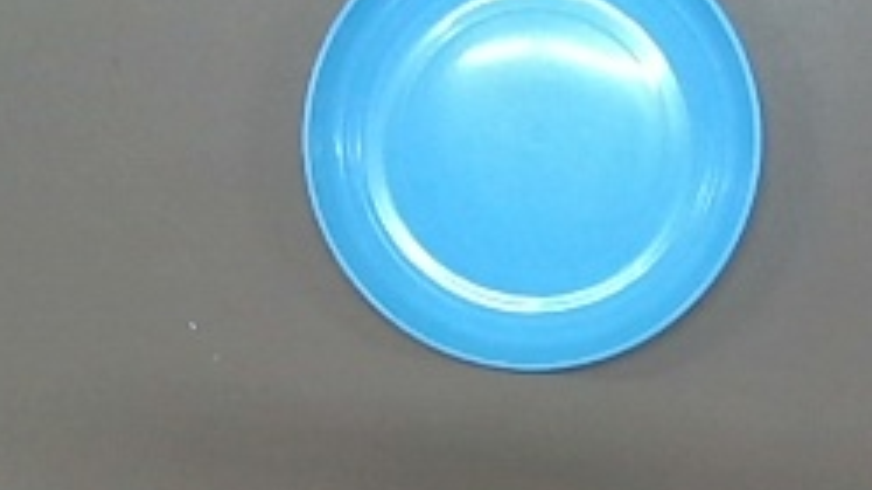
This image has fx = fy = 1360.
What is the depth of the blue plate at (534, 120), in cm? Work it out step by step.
Actual span ~ 19.6 cm
Opposite edges: (306, 140), (761, 140)
Span in the image = 761 - 306 = 455 px
Distance = focal length * actual span / span in the image = 1360 * 19.6 / 455 = 58.6 cm
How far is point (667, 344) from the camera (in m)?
0.61
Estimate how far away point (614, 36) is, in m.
0.59
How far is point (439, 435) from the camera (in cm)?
62.0
